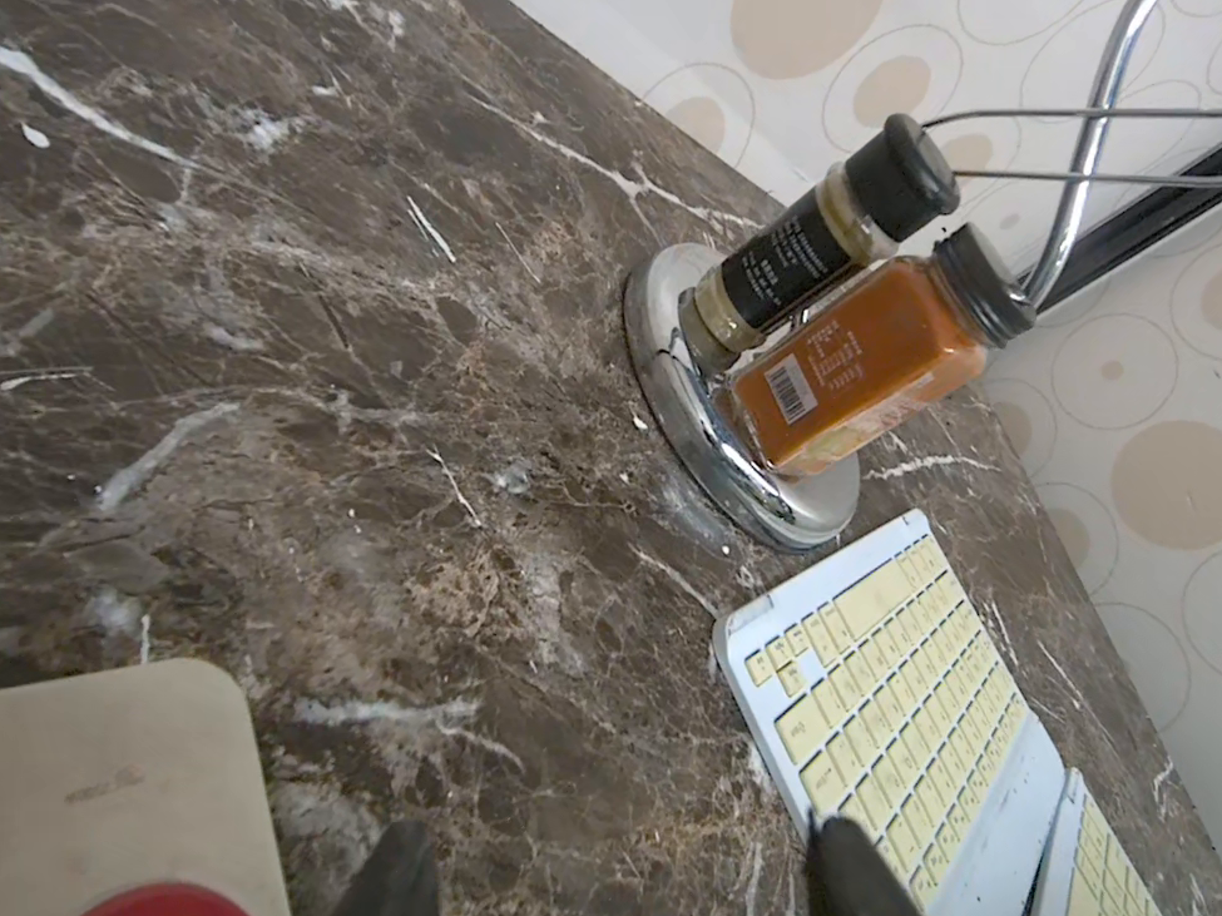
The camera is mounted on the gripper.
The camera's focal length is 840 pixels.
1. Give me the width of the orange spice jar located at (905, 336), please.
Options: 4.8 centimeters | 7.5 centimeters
4.8 centimeters
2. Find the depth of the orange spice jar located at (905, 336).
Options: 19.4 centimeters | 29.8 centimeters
29.8 centimeters
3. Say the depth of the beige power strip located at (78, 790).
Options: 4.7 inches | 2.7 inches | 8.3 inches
4.7 inches
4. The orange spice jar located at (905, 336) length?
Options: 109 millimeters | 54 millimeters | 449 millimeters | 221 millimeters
109 millimeters
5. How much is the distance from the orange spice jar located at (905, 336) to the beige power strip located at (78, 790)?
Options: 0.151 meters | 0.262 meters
0.262 meters
